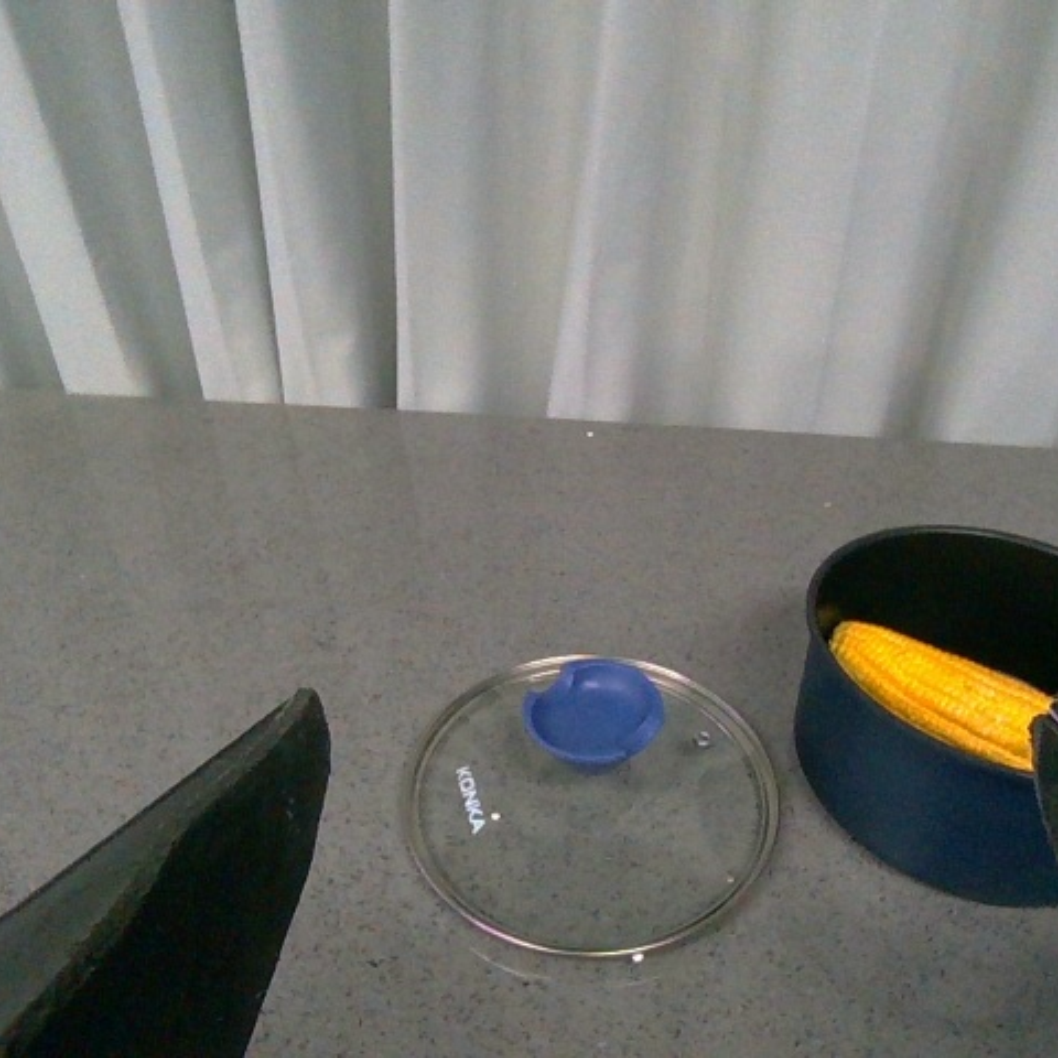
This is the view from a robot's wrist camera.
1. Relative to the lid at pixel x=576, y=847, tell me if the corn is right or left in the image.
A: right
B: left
A: right
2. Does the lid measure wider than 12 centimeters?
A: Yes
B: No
A: Yes
